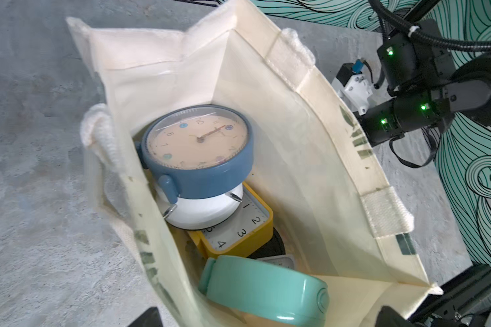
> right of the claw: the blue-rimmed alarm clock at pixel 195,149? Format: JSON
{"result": false}
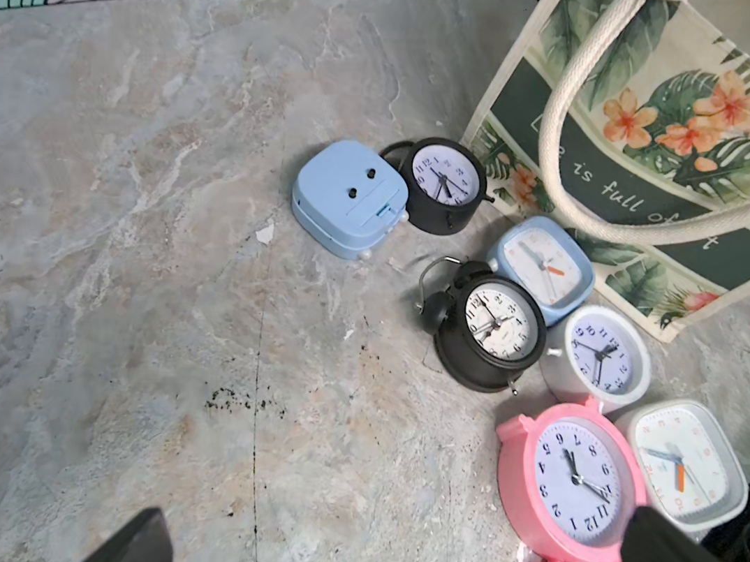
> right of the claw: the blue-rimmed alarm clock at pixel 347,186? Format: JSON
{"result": false}
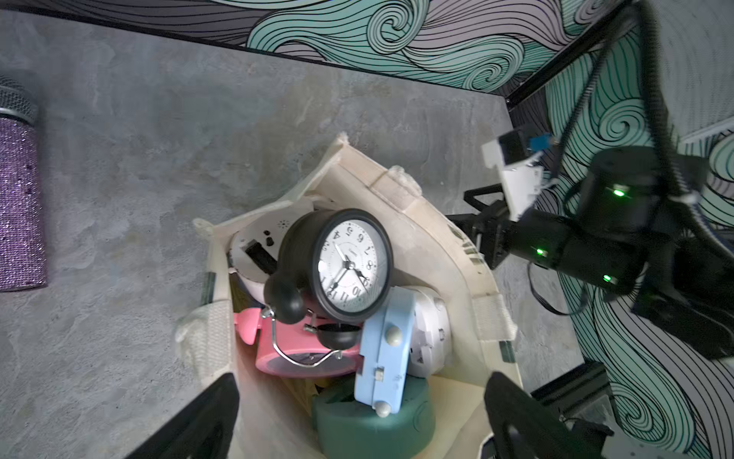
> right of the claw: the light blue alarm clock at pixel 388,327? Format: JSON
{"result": true}
